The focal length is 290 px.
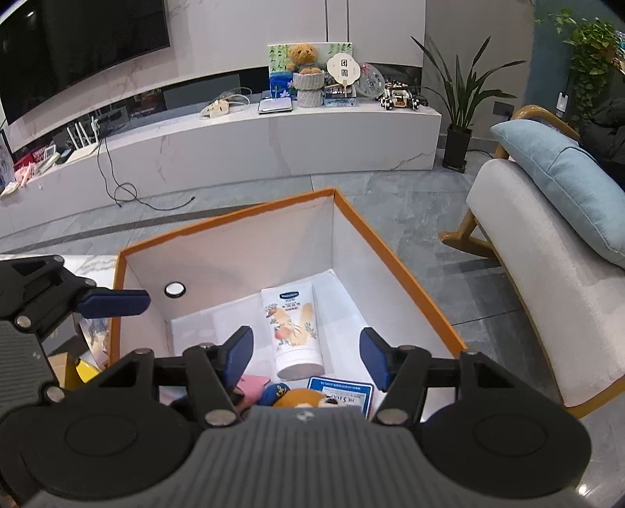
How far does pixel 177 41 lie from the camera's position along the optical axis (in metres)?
0.957

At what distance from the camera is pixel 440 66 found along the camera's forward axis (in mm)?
1100

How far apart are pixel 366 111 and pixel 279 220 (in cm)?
106.9

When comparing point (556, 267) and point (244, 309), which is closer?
point (244, 309)

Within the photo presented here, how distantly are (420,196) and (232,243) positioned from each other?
3.560ft

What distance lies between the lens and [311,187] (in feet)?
4.048

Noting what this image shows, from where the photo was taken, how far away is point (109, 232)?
1.117m

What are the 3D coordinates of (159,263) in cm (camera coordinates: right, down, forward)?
(-13.8, 0.0, 24.8)

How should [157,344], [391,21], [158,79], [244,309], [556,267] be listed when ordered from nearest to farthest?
[157,344]
[244,309]
[556,267]
[391,21]
[158,79]

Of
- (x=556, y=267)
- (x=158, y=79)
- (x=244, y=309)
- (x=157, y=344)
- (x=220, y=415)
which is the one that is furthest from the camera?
(x=158, y=79)

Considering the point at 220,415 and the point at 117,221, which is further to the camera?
the point at 117,221

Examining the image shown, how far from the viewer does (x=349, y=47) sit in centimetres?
107.3

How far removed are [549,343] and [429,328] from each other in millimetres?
419

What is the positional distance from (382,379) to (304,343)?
0.534 ft

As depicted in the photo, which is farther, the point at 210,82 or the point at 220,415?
the point at 210,82

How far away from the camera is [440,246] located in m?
0.952

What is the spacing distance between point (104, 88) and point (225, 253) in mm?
1517

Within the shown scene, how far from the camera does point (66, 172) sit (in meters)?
1.065

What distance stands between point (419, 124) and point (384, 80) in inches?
12.25

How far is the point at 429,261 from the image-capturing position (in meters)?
0.906

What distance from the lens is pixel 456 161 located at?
4.313 feet

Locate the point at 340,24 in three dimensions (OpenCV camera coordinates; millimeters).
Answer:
(146, -1093, 999)

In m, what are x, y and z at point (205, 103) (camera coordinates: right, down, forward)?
(-0.520, -0.808, 1.256)
